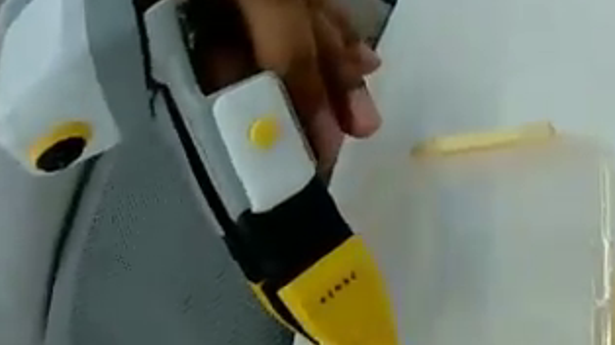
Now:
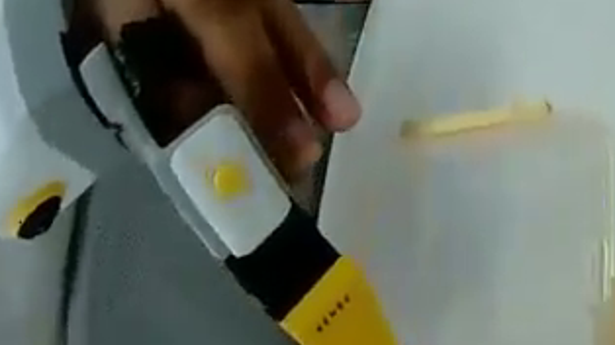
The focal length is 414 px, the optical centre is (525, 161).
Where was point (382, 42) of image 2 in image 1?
[391, 76]
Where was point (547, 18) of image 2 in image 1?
[547, 57]
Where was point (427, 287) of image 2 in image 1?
[425, 296]
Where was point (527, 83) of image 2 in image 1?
[528, 112]
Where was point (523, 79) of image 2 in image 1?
[524, 109]
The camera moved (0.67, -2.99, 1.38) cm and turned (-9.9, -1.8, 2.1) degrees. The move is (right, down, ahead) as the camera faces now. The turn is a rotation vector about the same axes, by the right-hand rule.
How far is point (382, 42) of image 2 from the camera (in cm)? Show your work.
Match in image 1: (391, 76)
Lens distortion: too large to triangulate
Estimated depth ~ 30.8 cm
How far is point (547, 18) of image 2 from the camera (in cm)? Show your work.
Match in image 1: (547, 57)
Lens distortion: too large to triangulate
Estimated depth ~ 25.2 cm
